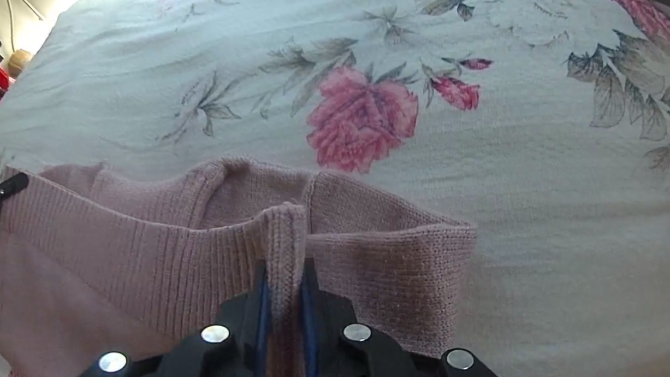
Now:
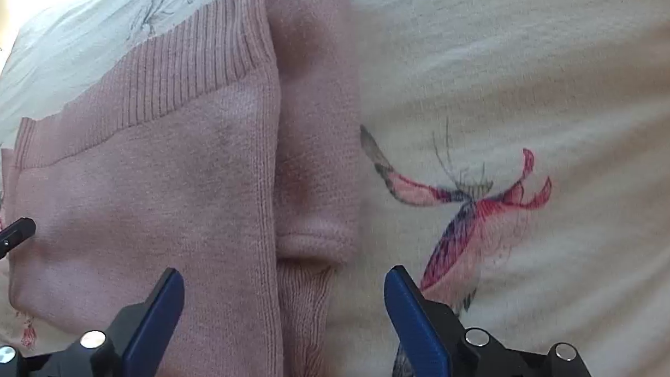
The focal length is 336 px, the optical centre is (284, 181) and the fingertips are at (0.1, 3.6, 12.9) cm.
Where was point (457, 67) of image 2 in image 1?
[539, 367]
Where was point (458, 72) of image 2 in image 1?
[538, 372]
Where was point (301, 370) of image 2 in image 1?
out of view
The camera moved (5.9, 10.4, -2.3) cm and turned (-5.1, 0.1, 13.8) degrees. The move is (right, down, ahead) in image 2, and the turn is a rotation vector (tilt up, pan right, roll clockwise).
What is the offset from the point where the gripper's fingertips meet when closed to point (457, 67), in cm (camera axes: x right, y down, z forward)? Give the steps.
In image 1: (539, 367)
Lens distortion: too large to triangulate
Depth ≈ 13.9 cm
Right of the camera ≈ 8.3 cm
Down from the camera ≈ -5.5 cm
From the fingertips = (right, down, depth) - fingertips = (8.3, -5.5, 13.9) - (0.1, 3.6, 12.9) = (8.2, -9.1, 1.0) cm
Between the fingers? no
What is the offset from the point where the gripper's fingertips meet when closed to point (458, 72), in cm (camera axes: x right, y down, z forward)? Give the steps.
In image 1: (538, 372)
Lens distortion: too large to triangulate
Depth ≈ 13.9 cm
Right of the camera ≈ 8.4 cm
Down from the camera ≈ -5.2 cm
From the fingertips = (right, down, depth) - fingertips = (8.4, -5.2, 13.9) - (0.1, 3.6, 12.9) = (8.3, -8.8, 1.0) cm
Between the fingers? no
